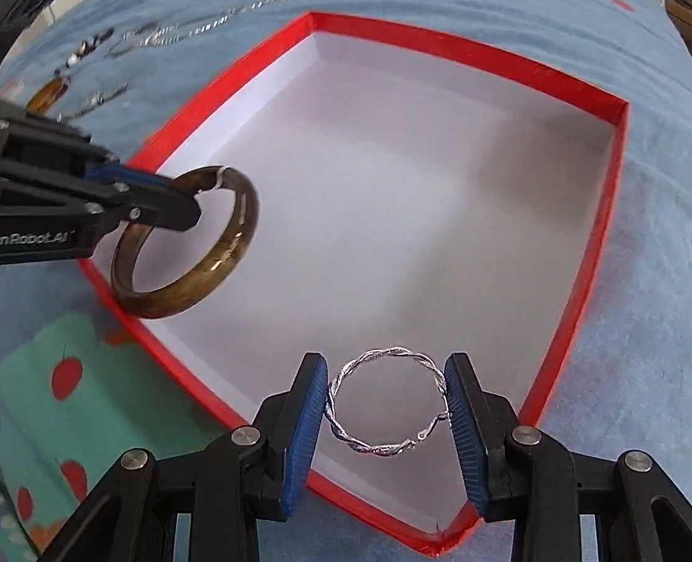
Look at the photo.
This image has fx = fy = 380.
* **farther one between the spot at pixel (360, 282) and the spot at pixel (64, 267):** spot at pixel (64, 267)
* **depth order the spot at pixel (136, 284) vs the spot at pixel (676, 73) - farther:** spot at pixel (676, 73)
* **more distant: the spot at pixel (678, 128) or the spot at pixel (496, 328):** spot at pixel (678, 128)
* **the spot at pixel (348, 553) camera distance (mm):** 102
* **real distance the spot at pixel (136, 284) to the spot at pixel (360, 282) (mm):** 110
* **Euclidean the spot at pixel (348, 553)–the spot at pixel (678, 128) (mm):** 336
